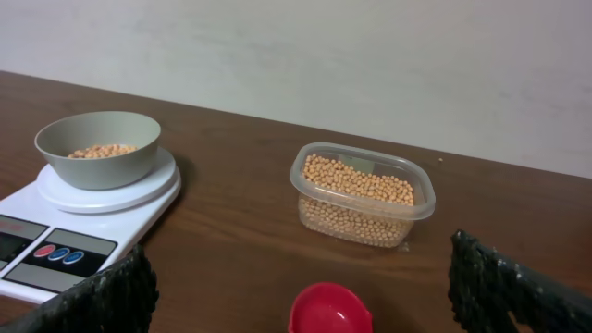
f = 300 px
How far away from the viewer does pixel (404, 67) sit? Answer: 54.2 centimetres
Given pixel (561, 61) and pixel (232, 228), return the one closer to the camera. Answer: pixel (232, 228)
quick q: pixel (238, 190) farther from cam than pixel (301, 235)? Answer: yes
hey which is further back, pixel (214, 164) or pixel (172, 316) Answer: pixel (214, 164)
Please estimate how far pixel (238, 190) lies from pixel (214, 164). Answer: 7.5 centimetres
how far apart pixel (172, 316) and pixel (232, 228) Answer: 11.5 centimetres
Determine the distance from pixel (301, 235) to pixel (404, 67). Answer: 37.5 centimetres
